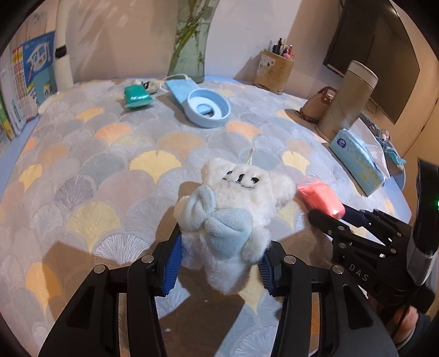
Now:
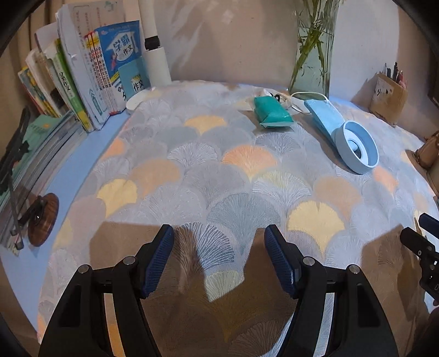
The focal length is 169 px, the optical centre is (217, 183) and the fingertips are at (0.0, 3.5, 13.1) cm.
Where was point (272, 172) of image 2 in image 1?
[125, 137]
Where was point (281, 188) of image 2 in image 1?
[129, 146]
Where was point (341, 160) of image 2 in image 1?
[189, 121]
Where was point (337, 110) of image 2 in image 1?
[195, 84]
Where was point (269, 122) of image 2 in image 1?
[130, 104]
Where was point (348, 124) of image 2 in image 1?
[196, 92]
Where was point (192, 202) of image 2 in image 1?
[72, 165]
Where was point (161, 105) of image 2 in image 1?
[61, 105]
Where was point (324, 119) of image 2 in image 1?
[179, 93]
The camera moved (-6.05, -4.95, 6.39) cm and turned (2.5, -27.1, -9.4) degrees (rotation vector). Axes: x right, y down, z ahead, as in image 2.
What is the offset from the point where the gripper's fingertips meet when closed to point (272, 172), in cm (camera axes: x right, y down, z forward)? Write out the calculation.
Same point in image 1: (125, 137)
Lens distortion: too large to triangulate
Depth by eye ≈ 15.5 cm
Right of the camera = (x - centre x) · depth / focal length = (272 - 217) · 15.5 / 169 = 5.0 cm
Down from the camera = (y - centre y) · depth / focal length = (172 - 183) · 15.5 / 169 = -1.0 cm
Offset = (right, down, depth) - fingertips = (5.0, -1.0, 15.5) - (0.0, 3.5, 13.1) = (5.0, -4.5, 2.4) cm
Would closing now pinch that exact spot? no
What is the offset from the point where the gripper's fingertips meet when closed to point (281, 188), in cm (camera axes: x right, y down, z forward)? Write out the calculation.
Same point in image 1: (129, 146)
Lens distortion: too large to triangulate
Depth by eye ≈ 14.2 cm
Right of the camera ≈ 5.6 cm
Down from the camera ≈ 0.5 cm
Offset = (right, down, depth) - fingertips = (5.6, 0.5, 14.2) - (0.0, 3.5, 13.1) = (5.6, -3.0, 1.1) cm
Would closing now pinch that exact spot? no
